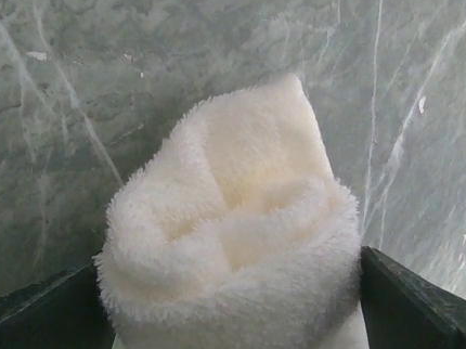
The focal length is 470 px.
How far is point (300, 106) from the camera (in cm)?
14.5
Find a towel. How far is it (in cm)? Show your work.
Position in the image: (228, 261)
Edges: (101, 294), (358, 261)
Apparent size = √((358 - 101)² + (294 - 261)²) = 259 px
Actual size ≈ 6.8 cm
Distance = focal length · actual size / apparent size = 470 · 6.8 / 259 = 12.3 cm
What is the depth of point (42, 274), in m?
0.136
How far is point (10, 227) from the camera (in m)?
0.126
